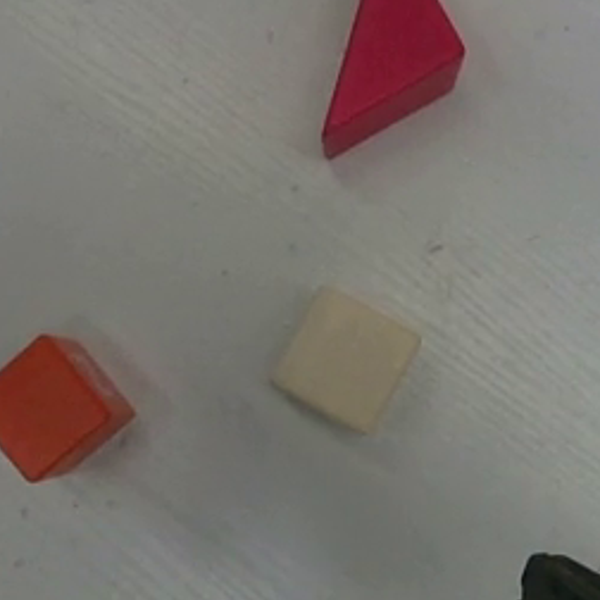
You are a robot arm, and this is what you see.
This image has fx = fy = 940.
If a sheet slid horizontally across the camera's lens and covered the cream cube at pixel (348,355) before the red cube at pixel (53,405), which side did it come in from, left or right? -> Right
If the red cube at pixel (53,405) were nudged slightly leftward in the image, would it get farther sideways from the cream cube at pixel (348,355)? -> Yes
